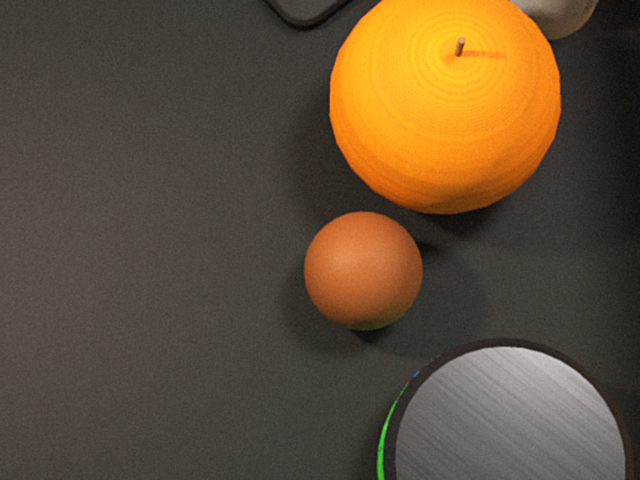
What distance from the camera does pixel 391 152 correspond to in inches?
14.54

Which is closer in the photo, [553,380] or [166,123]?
[553,380]

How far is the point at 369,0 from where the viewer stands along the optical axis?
1.479ft

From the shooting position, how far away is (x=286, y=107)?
1.435 ft

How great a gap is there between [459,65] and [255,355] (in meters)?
0.132

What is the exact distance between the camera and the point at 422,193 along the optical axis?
1.240 feet

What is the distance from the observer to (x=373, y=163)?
0.378m

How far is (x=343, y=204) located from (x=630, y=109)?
0.122m

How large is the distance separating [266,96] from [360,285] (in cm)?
10.2

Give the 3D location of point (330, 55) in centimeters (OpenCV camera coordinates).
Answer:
(0.4, -7.5, 44.4)

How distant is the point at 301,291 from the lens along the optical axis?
41.7 cm

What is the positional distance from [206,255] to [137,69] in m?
0.083

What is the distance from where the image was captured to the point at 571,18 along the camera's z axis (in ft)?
1.413

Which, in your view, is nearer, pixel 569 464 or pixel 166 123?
pixel 569 464

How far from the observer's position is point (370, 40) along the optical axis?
37.3 cm

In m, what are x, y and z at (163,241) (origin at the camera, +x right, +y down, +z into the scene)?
(-0.060, 0.001, 0.422)

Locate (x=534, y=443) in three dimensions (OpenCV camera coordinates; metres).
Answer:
(0.072, 0.068, 0.368)

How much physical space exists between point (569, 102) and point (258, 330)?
0.154m

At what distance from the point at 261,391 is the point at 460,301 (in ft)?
0.271

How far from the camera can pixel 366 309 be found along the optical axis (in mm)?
380
